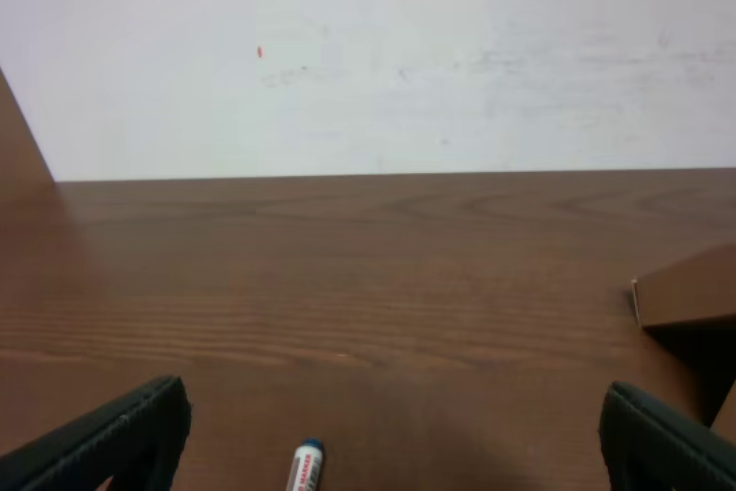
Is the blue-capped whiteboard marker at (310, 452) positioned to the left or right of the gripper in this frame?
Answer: Left, no doubt.
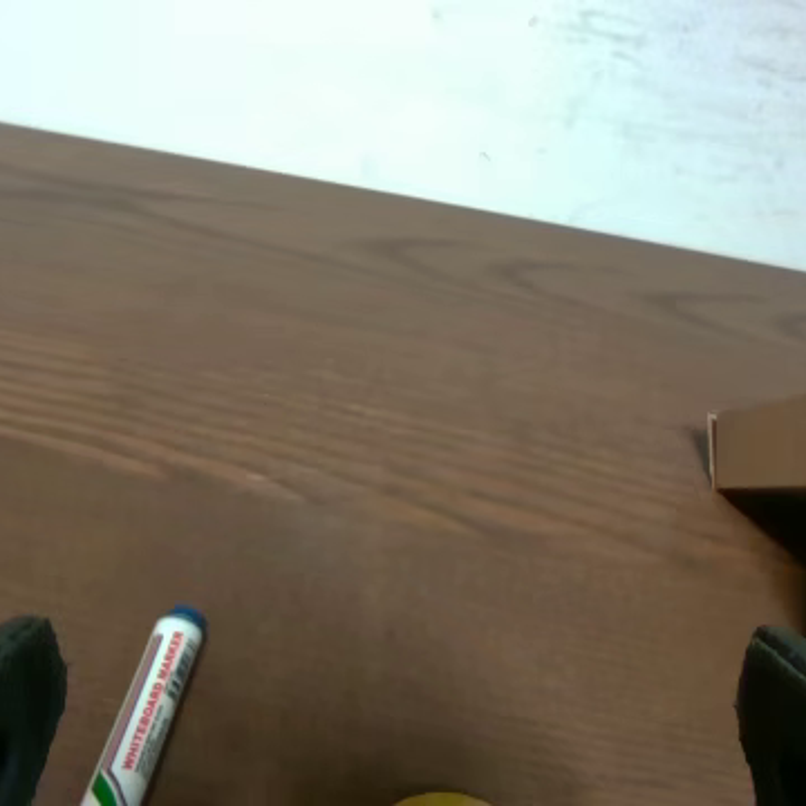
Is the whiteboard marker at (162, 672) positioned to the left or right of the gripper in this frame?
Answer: Left, no doubt.
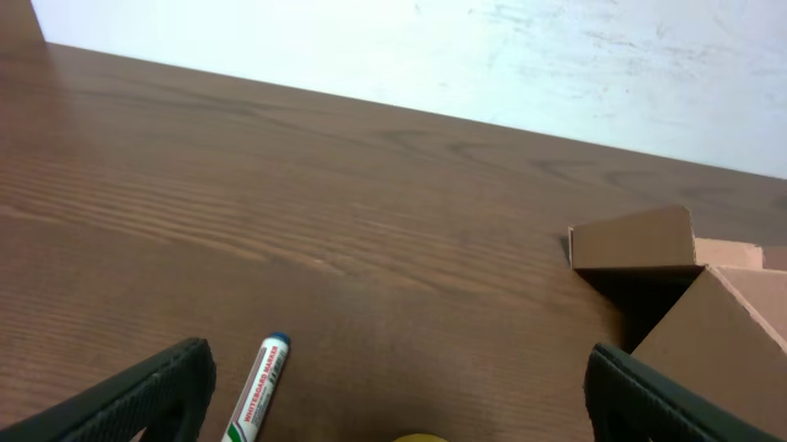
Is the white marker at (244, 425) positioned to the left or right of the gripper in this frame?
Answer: Left, no doubt.
